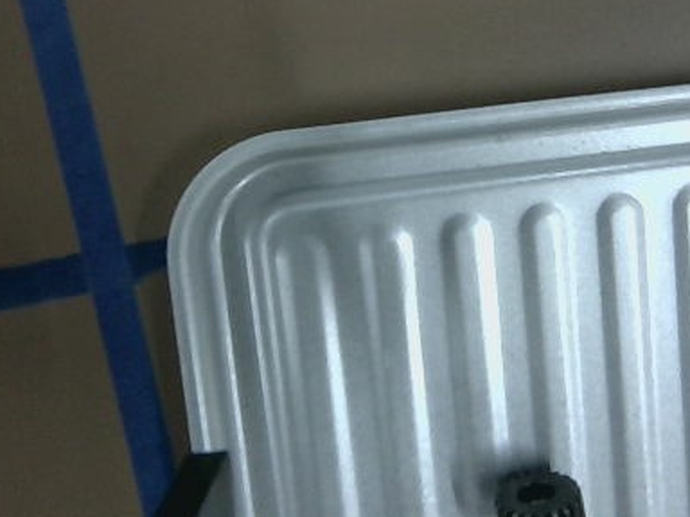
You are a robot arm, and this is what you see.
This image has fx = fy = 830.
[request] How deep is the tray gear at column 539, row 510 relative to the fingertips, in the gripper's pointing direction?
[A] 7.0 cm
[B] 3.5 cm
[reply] [B]
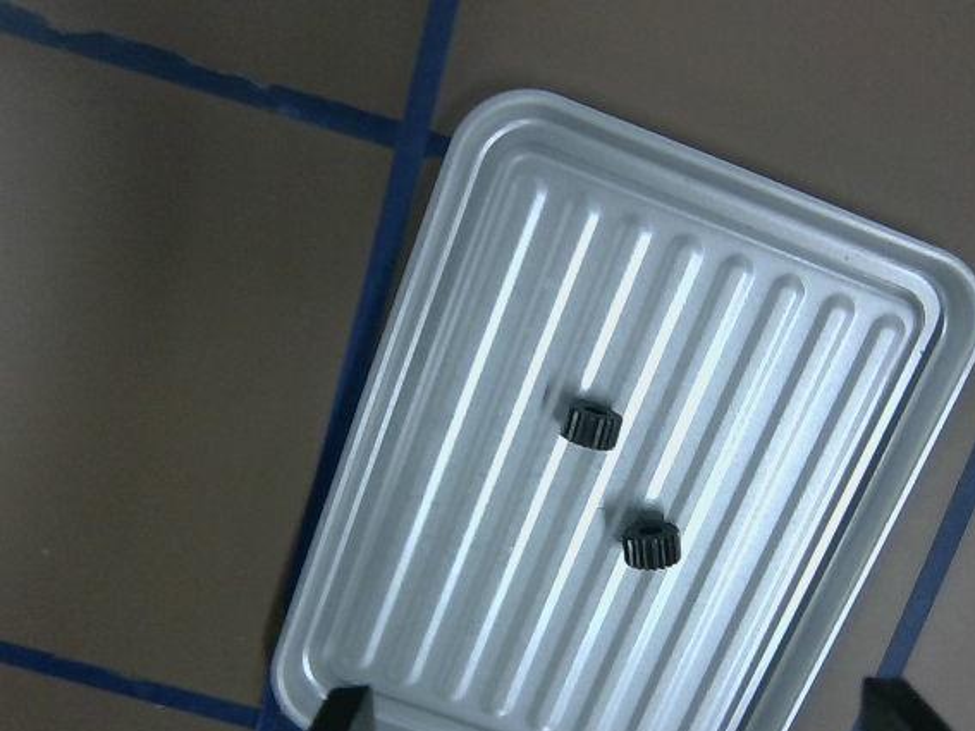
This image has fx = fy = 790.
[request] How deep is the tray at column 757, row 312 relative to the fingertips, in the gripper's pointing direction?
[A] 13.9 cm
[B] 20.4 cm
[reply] [A]
